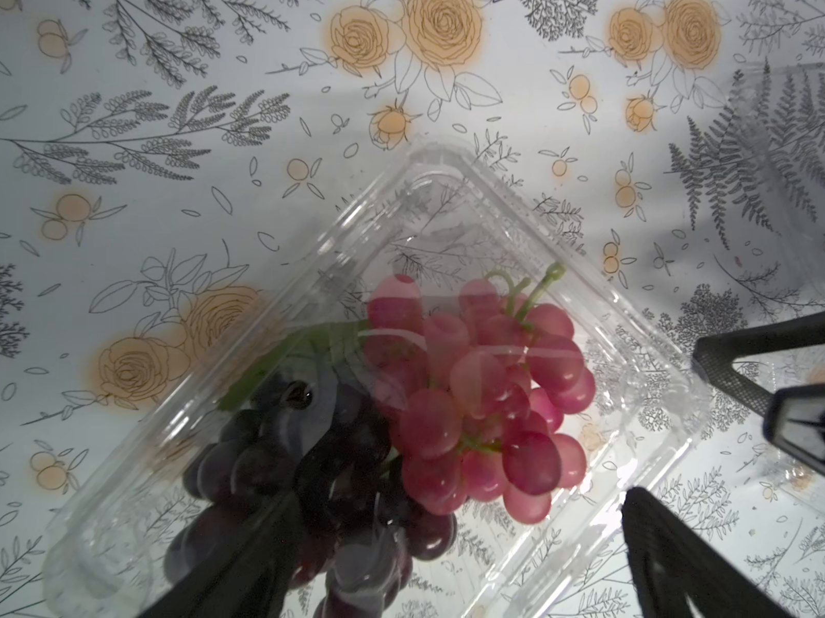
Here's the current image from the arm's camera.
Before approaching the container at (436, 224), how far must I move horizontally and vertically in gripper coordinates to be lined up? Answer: Left: 1.0cm, then up: 4.4cm.
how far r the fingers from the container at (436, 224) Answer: Roughly 12.1cm.
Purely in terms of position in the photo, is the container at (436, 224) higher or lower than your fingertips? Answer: Higher.
